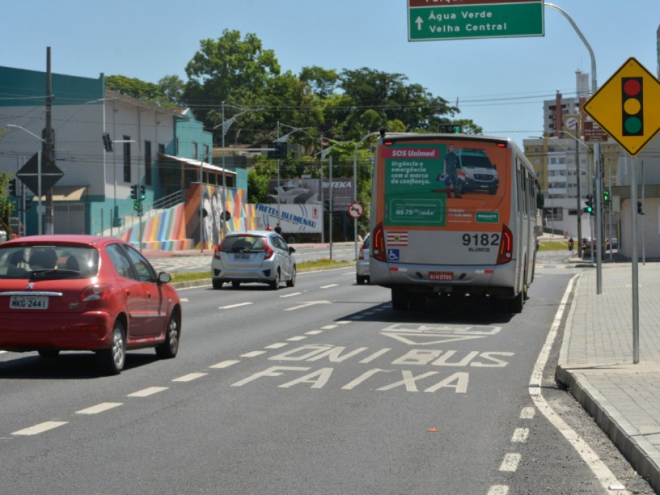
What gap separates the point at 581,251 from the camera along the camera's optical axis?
234 feet

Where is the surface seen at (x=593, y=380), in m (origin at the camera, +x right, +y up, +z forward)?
(2.64, -1.33, 10.75)

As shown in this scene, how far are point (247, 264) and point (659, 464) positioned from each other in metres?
23.2

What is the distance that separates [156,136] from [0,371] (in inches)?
2603

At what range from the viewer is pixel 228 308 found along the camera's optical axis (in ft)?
74.0

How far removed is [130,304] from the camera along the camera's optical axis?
1208 centimetres

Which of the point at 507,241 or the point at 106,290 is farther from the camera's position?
the point at 507,241

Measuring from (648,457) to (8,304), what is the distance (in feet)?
23.5

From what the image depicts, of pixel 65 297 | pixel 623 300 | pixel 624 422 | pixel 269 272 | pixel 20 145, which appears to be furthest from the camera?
pixel 20 145

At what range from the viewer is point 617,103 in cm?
1190

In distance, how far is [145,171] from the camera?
75062 mm

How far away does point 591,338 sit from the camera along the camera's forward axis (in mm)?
15641

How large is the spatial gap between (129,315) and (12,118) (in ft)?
193

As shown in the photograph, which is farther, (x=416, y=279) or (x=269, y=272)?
(x=269, y=272)

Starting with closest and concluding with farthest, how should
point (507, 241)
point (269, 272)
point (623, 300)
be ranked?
point (507, 241), point (623, 300), point (269, 272)

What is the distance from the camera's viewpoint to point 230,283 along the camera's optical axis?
34688 millimetres

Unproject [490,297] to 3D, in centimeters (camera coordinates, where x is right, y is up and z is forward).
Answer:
(374, -118, 2506)

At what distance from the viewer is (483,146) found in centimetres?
1955

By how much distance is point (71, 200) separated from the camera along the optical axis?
2574 inches

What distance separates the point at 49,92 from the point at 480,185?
910 inches

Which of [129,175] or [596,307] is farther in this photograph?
[129,175]

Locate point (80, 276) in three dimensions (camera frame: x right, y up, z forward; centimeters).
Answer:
(-268, -32, 1155)

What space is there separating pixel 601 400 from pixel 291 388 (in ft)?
10.5
